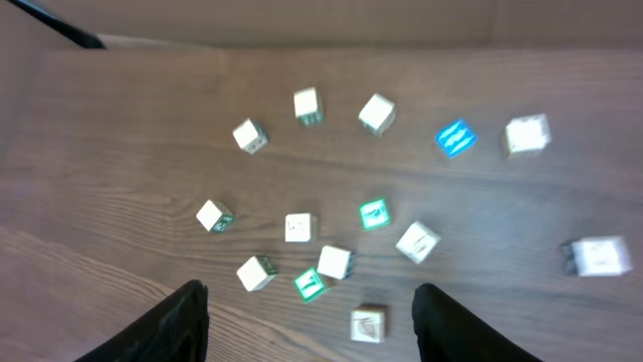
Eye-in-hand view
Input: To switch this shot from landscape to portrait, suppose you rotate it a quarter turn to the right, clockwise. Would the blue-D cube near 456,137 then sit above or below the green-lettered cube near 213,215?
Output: below
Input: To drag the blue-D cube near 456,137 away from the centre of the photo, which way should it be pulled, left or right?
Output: right
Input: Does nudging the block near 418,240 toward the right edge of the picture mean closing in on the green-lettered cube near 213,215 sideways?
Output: no
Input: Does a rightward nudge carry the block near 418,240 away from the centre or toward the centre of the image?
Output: away from the centre
